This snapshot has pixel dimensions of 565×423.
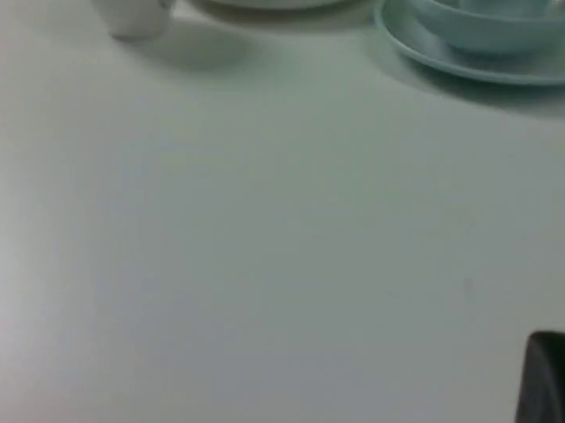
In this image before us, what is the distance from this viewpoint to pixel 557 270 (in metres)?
0.32

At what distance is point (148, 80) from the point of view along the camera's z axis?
0.45 meters

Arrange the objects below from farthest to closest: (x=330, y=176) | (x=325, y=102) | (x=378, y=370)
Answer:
(x=325, y=102)
(x=330, y=176)
(x=378, y=370)

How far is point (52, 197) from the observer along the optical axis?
356 millimetres

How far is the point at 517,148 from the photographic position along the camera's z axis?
0.40 metres

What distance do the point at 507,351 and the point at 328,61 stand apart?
0.834ft

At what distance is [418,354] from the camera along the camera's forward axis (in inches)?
11.20

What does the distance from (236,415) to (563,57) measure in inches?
13.01

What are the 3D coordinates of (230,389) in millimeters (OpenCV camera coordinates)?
(-19, 67, 271)

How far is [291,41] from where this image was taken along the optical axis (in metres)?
0.50

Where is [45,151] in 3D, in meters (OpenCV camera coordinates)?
(-0.125, -0.032, 0.387)

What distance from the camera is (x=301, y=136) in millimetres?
404

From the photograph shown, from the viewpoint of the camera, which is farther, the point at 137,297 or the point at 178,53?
the point at 178,53

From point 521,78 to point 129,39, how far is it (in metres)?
0.26

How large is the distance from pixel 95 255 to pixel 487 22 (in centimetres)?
26.7

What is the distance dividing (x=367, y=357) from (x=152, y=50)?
28.3cm

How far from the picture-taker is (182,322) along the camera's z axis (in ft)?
0.97

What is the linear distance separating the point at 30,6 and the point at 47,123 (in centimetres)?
16.4

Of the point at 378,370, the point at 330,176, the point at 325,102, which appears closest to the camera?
the point at 378,370

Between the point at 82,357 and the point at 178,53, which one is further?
the point at 178,53

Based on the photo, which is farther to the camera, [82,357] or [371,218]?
[371,218]

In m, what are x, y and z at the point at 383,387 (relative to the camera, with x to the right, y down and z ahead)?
(0.038, 0.067, 0.272)

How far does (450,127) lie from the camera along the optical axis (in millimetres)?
416
